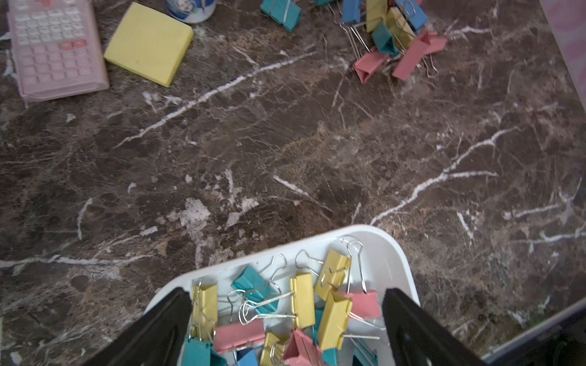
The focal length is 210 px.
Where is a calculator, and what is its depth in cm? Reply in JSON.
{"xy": [59, 64], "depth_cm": 22.2}
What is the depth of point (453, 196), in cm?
28.8
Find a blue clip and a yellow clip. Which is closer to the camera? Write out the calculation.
Blue clip: at (283, 14), depth ≈ 27.1 cm
Yellow clip: at (338, 305), depth ≈ 21.1 cm
Depths: 21.1 < 27.1
Closer: yellow clip
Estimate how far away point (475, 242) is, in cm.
28.5
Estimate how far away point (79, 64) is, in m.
0.225
